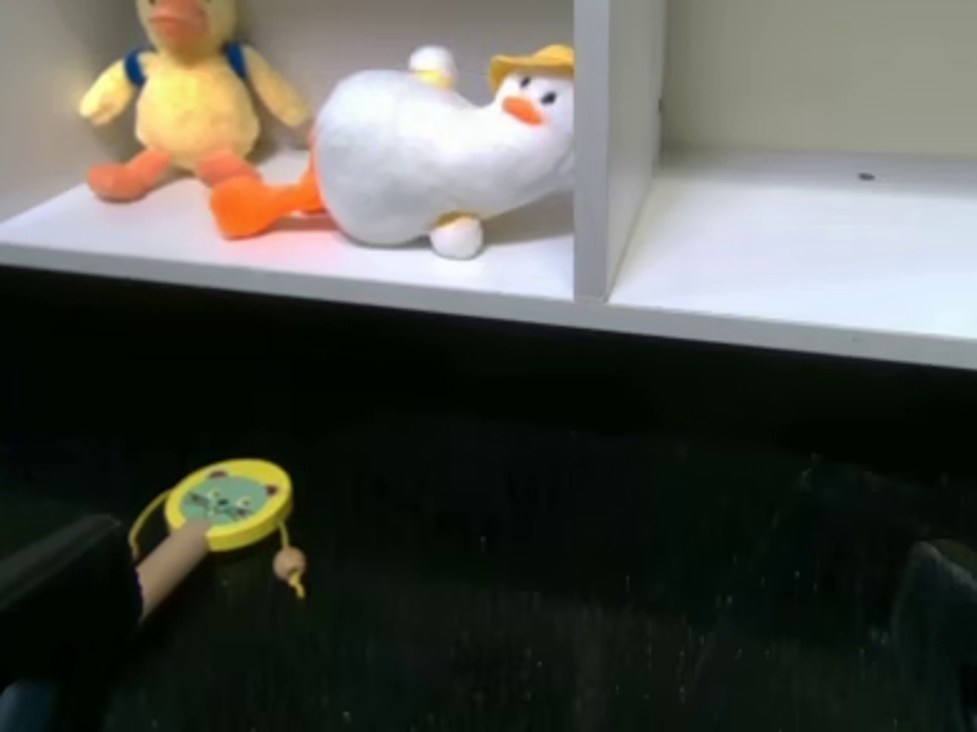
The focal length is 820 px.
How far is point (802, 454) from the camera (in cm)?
37.1
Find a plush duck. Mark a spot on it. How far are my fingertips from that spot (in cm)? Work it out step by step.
Where the fingertips would meet: pixel (529, 541), depth ~ 9.9 cm
Plush duck: pixel (194, 71), depth ~ 44.1 cm
Forward = object depth - fingertip depth = 44.1 - 9.9 = 34.2 cm
Right of the fingertips ~ -18.0 cm
Down from the fingertips ~ -14.8 cm
Distance = sqrt(forward**2 + right**2 + down**2) = sqrt(34.2**2 + (-18.0)**2 + (-14.8)**2) = 41.4 cm
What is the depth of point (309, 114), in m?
0.485
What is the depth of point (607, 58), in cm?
28.4
